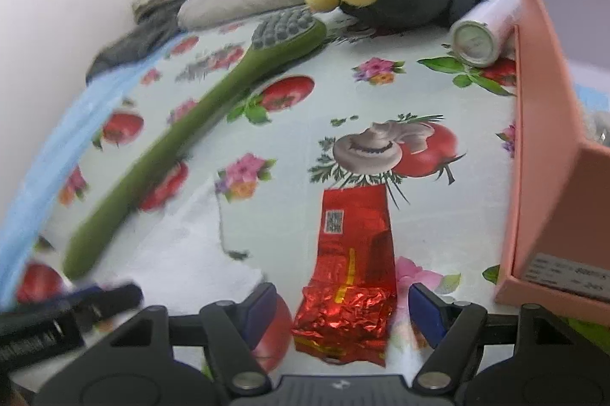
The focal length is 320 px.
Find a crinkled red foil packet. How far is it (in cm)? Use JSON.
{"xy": [348, 305], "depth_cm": 16.2}
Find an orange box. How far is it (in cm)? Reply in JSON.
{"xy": [589, 207], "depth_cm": 8.2}
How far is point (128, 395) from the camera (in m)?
0.047
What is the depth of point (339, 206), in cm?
19.0
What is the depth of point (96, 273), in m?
0.237
